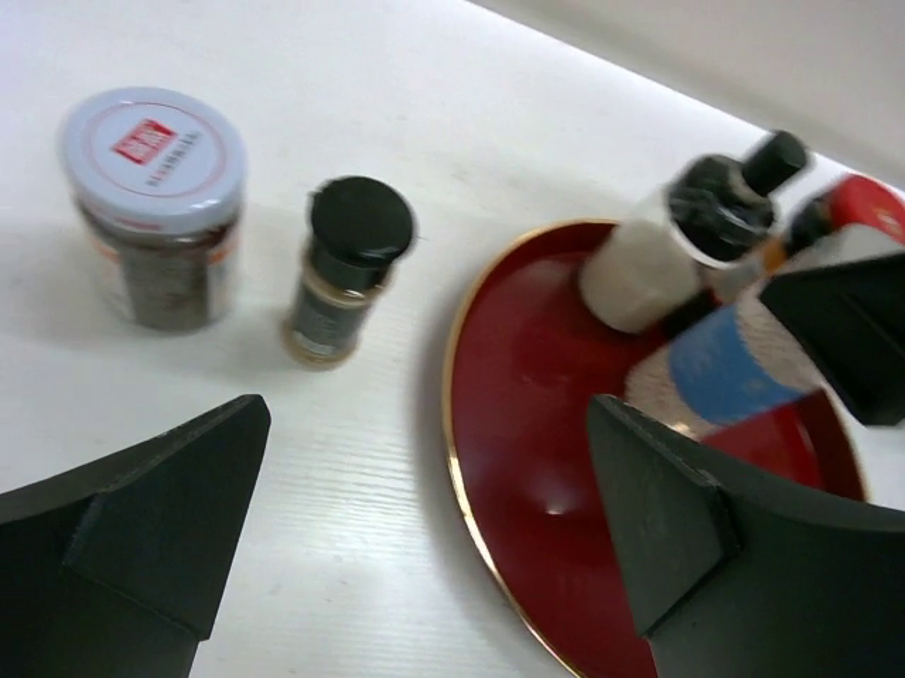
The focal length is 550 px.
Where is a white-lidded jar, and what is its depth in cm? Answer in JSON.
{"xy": [153, 198], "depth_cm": 19.0}
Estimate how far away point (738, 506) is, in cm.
7.4
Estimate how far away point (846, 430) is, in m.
0.38
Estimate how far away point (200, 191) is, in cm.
19.9
